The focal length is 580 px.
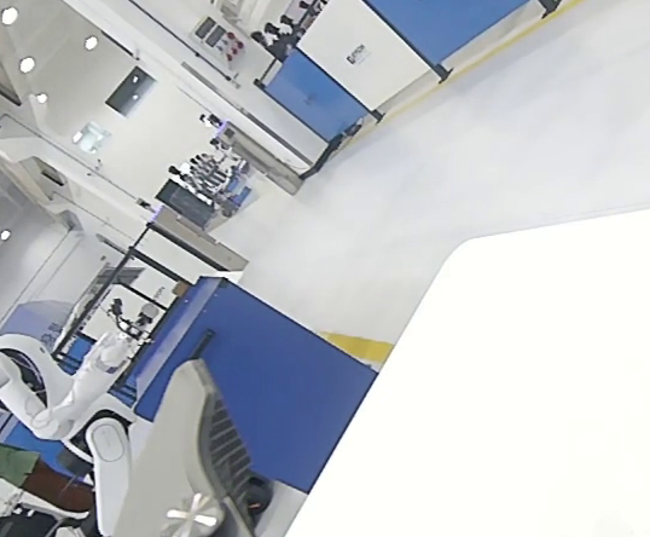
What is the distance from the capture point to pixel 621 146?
201.8cm

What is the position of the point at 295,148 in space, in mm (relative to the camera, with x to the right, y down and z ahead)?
(-189, -1164, 6079)

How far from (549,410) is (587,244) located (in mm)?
217

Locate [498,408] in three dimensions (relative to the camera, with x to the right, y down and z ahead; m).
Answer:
(0.187, 0.146, 0.584)

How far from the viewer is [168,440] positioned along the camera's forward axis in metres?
0.103

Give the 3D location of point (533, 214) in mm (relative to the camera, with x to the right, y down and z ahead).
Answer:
(864, -228, 2278)

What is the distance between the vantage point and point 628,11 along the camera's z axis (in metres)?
2.727

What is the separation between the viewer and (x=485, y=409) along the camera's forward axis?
1.969 ft

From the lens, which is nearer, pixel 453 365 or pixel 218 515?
pixel 218 515

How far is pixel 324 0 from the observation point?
5198 millimetres

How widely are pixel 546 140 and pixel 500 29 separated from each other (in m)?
2.314

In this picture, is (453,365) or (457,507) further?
(453,365)

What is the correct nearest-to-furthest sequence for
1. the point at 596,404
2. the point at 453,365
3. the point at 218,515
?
the point at 218,515 → the point at 596,404 → the point at 453,365

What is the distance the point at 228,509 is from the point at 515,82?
12.315 ft

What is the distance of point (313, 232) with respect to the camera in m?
5.265

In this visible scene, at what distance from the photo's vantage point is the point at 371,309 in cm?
314.3

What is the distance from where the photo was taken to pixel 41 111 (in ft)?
22.722

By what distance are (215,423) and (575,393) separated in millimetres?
471

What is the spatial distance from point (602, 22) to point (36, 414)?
125.91 inches

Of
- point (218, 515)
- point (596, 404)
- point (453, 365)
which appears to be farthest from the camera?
point (453, 365)

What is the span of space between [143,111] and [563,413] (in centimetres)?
681.7

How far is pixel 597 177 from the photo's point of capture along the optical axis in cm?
203.1

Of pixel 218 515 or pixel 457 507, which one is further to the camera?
pixel 457 507
